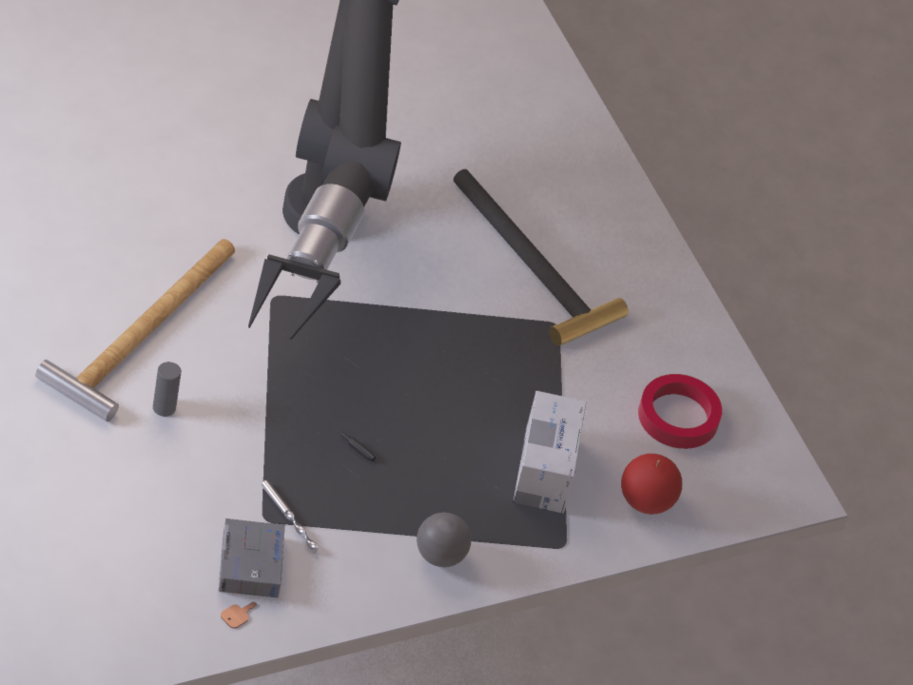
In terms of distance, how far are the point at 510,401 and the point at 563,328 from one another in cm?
13.0

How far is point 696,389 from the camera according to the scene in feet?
14.825

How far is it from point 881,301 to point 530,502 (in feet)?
5.626

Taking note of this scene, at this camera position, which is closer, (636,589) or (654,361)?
(654,361)

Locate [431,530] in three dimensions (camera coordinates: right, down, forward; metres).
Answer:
(-0.030, 0.227, 4.251)

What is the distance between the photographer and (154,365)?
4434 millimetres

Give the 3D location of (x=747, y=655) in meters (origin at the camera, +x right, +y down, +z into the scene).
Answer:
(0.448, 0.481, 5.402)

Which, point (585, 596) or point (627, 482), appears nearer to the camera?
point (627, 482)

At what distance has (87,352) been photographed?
4432 mm

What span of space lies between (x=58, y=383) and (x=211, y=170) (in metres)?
0.448

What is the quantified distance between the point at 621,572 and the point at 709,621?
3.707ft

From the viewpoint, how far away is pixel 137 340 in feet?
14.539

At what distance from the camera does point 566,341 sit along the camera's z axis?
179.02 inches

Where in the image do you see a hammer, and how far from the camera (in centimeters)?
[130,338], 442.5 centimeters

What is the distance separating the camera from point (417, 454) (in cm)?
440.2

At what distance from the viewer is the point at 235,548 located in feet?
13.873

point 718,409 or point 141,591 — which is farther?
point 718,409

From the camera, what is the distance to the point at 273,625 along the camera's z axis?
13.765 feet
